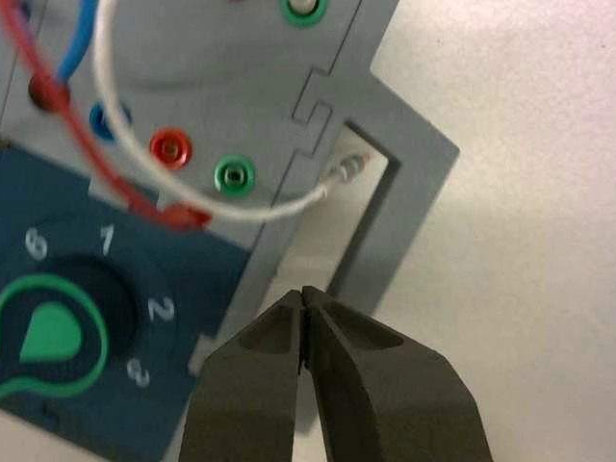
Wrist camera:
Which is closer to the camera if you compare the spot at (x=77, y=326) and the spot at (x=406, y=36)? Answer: the spot at (x=77, y=326)
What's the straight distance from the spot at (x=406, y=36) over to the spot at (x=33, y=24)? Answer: 162 mm
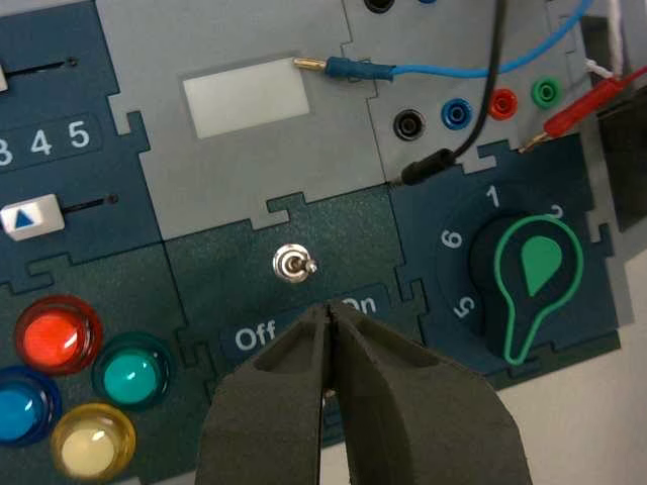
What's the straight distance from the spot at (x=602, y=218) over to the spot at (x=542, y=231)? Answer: 52 mm
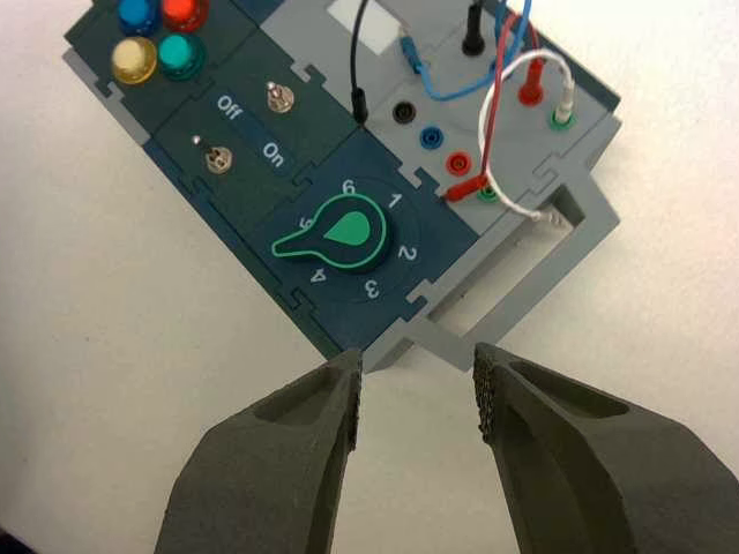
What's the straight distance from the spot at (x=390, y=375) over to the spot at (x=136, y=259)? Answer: 232 mm
